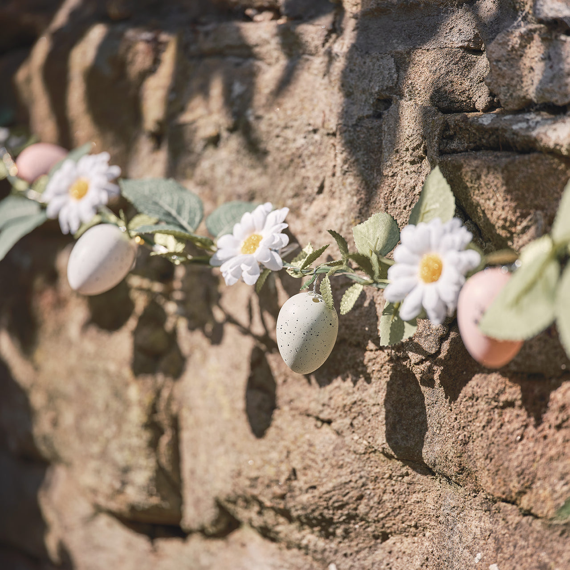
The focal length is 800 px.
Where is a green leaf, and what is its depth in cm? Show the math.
Location: (526, 295)
Edges: (502, 339), (552, 243)
Size in the image = sqrt((552 - 502)^2 + (339 - 243)^2) = 108 px
Real size: about 4.0 cm
Depth = focal length * real size / size in the image = 800 * 4.0 / 108 = 29.6 cm
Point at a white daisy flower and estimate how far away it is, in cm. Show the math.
Location: (431, 269)
Edges: (406, 320), (453, 217)
Size in the image = sqrt((453 - 406)^2 + (320 - 217)^2) = 113 px
Real size: about 4.5 cm
Depth = focal length * real size / size in the image = 800 * 4.5 / 113 = 31.9 cm
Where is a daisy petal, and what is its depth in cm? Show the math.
Location: (412, 303)
Edges: (404, 319), (421, 284)
Size in the image = sqrt((421 - 404)^2 + (319 - 284)^2) = 39 px
Real size: about 1.6 cm
Depth = focal length * real size / size in the image = 800 * 1.6 / 39 = 32.8 cm
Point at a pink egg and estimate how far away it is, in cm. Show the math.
Location: (474, 313)
Edges: (478, 273), (490, 368)
Size in the image = sqrt((490 - 478)^2 + (368 - 273)^2) = 96 px
Real size: about 3.8 cm
Depth = focal length * real size / size in the image = 800 * 3.8 / 96 = 31.7 cm
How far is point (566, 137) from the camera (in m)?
0.33
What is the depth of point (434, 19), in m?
0.39
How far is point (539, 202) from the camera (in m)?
0.34
